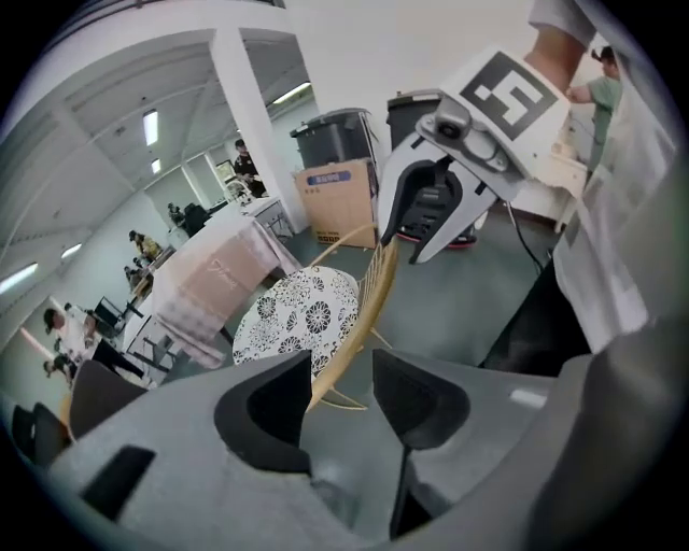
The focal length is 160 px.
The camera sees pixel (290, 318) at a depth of 19.2 inches.
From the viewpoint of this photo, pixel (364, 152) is 45.7 inches away.
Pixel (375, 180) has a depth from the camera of 40.9 inches.
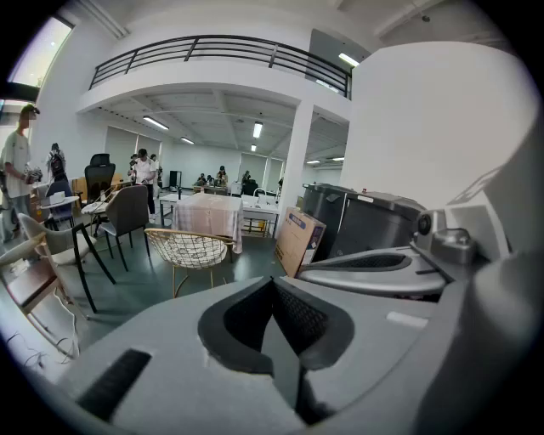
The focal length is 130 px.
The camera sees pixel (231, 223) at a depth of 46.9 inches.
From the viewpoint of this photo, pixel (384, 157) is 48.4 inches away.
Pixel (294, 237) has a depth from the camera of 54.0 inches.
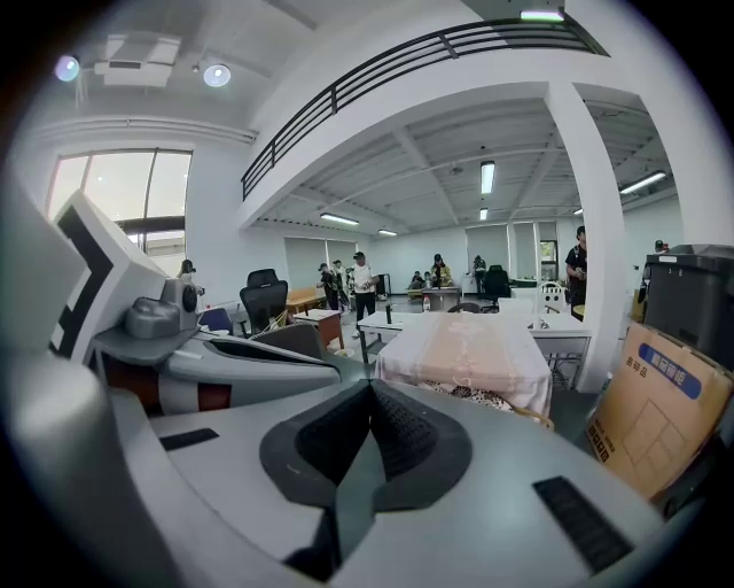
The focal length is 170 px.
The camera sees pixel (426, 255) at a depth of 223.4 inches.
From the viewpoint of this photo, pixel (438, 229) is 214.4 inches away.
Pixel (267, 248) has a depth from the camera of 149.8 inches.
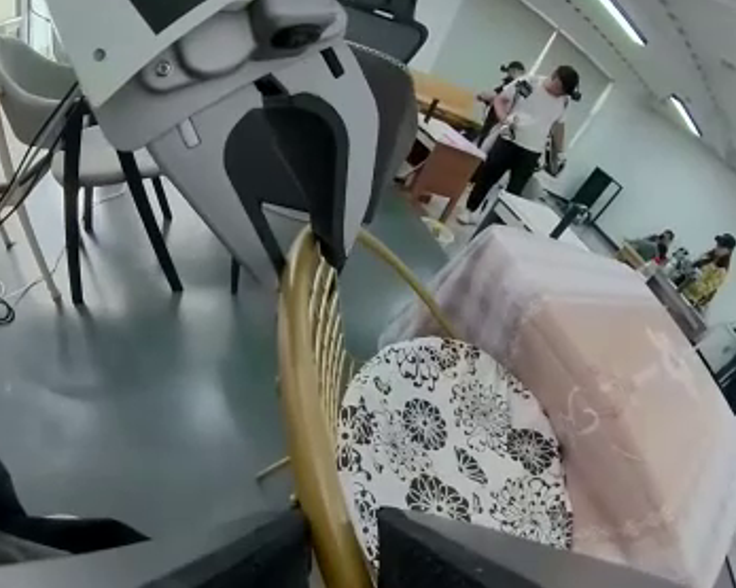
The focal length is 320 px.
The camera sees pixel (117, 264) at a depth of 38.0 inches.
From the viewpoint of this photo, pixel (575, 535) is 12.5 inches away.
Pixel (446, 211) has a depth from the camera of 93.2 inches.
